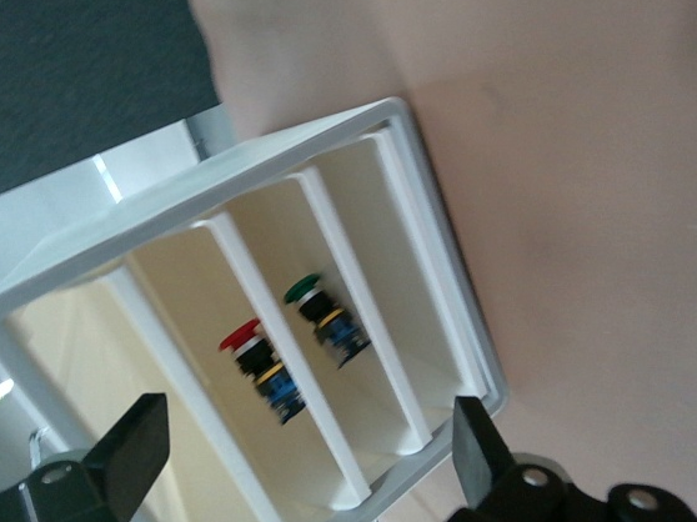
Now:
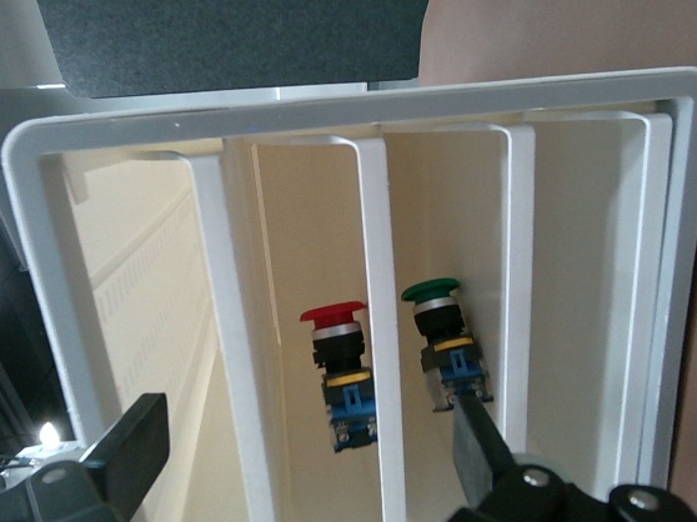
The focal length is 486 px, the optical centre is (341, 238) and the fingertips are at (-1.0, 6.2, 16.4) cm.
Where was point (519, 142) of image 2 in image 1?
[310, 178]
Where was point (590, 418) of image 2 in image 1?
[432, 317]
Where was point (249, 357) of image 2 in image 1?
[197, 387]
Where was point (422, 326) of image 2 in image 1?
[306, 315]
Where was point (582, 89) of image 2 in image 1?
[331, 134]
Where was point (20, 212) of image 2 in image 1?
out of view
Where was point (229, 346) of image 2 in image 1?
[182, 385]
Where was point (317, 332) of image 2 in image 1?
[236, 352]
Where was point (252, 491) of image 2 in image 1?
[239, 474]
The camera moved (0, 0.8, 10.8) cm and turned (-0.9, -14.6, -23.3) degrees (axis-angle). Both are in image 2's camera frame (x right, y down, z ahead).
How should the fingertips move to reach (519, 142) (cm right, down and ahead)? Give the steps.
In image 1: (310, 178)
Lens distortion: small
With the camera's turn undone = (310, 178) rotated by (0.9, 14.6, 23.3) degrees = (460, 187)
Disparity in x = 460 − 519 = -59 px
Pixels from centre = 460 − 341 = 119 px
Depth = (focal length × move right − pixels from centre × move ahead) ÷ disparity = (486 × 0 − 119 × 10.8) ÷ (-59) = (0 − 1285.2) ÷ (-59) = -1285.2 ÷ (-59) = 21.8 cm
Right of the camera = (x − centre x) × depth ÷ focal length = (519 − 341) × 21.8 ÷ 486 = 8.0 cm
Down from the camera = (y − centre y) × depth ÷ focal length = (142 − 238) × 21.8 ÷ 486 = -4.3 cm
From the fingertips = (right, down, depth) − fingertips = (8.0, -4.3, 21.8) − (-1.0, 6.2, 16.4) = (9.0, -10.5, 5.4) cm
Between the fingers? no
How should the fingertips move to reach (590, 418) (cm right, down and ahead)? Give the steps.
In image 1: (432, 317)
Lens distortion: small
With the camera's turn undone = (432, 317) rotated by (0.9, 14.6, 23.3) degrees = (524, 373)
Disparity in x = 524 − 590 = -66 px
Pixels from centre = 524 − 341 = 183 px
Depth = (focal length × move right − pixels from centre × move ahead) ÷ disparity = (486 × 0 − 183 × 10.8) ÷ (-66) = (0 − 1976.4) ÷ (-66) = -1976.4 ÷ (-66) = 29.9 cm
Right of the camera ≈ 15.5 cm
Down from the camera ≈ 11.3 cm
From the fingertips = (right, down, depth) − fingertips = (15.5, 11.3, 29.9) − (-1.0, 6.2, 16.4) = (16.5, 5.1, 13.5) cm
Between the fingers? no
